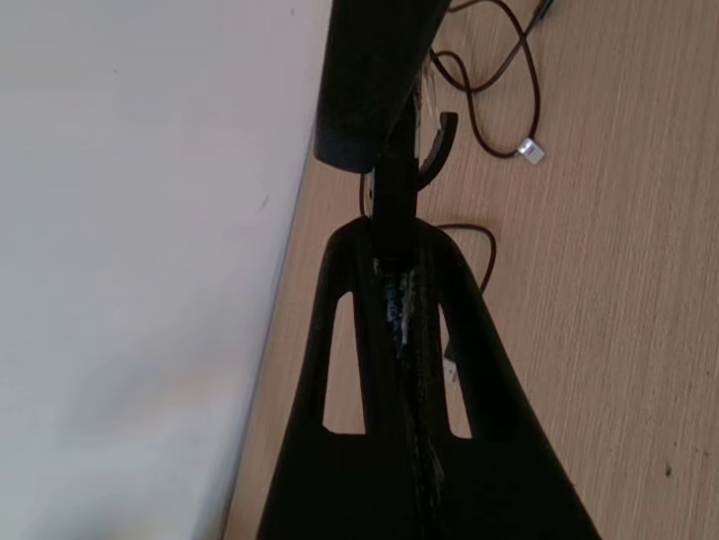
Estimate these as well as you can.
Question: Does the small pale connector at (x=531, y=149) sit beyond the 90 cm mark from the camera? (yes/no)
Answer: No.

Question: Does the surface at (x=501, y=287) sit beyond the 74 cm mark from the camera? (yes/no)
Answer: No.

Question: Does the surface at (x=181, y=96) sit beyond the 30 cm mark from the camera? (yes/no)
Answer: Yes.

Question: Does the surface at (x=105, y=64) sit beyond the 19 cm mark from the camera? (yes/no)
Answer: Yes.

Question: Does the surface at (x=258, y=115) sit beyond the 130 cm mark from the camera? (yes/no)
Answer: No.

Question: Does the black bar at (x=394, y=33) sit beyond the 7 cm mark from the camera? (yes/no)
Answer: Yes.

